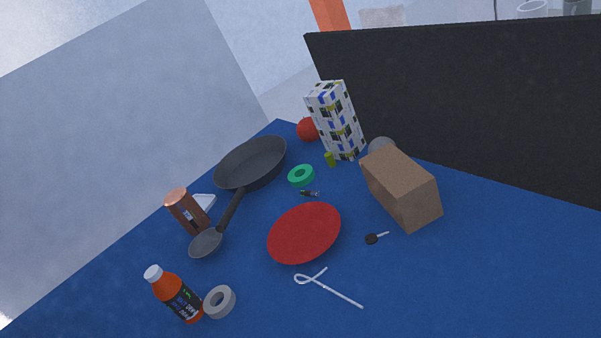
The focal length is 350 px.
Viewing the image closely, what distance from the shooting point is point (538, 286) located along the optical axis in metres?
0.484

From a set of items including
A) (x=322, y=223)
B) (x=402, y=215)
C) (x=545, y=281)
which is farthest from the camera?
(x=322, y=223)

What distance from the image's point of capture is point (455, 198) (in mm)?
658

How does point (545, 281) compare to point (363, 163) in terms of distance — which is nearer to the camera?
point (545, 281)

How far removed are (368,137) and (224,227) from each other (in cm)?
76.7

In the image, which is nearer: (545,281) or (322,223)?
(545,281)

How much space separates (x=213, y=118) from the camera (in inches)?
48.62

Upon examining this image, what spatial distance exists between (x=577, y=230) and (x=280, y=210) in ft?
1.857

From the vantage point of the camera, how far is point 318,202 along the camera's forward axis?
30.36 inches

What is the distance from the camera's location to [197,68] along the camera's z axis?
1.156 m

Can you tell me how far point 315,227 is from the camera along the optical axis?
74.2cm

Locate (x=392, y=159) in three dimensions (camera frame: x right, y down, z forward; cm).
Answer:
(17.6, -1.7, 66.6)

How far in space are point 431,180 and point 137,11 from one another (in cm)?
95.0

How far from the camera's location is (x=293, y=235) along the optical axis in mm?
752

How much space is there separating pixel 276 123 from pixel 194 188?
36.2cm

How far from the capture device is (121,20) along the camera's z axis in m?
0.995

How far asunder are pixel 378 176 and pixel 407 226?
104 mm

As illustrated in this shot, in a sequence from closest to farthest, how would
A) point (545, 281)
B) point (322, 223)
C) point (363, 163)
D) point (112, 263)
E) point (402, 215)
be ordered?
1. point (545, 281)
2. point (402, 215)
3. point (363, 163)
4. point (322, 223)
5. point (112, 263)

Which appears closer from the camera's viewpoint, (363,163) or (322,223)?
(363,163)

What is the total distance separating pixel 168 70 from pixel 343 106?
0.621 metres

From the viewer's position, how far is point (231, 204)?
83.5 cm

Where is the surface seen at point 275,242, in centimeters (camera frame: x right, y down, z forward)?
(-5.4, 15.8, 74.1)

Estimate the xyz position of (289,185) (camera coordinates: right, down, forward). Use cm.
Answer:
(-2.9, 4.3, 90.6)
